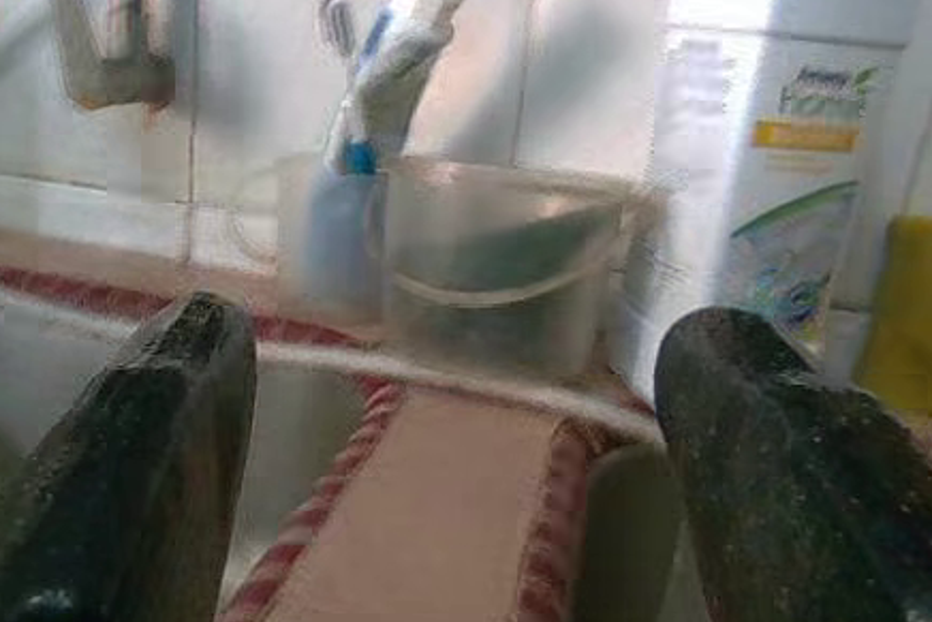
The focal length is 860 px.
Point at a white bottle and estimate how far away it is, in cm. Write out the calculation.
Pixel: (791, 22)
Opposite edges: (656, 110), (864, 149)
Size in the image = √((864 - 656)² + (149 - 110)²) = 212 px
Real size ≈ 8.3 cm
Distance from the camera = focal length · real size / size in the image = 860 · 8.3 / 212 = 33.7 cm
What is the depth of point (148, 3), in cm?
48.5
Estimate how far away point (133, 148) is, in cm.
52.7
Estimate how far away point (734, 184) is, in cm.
33.5
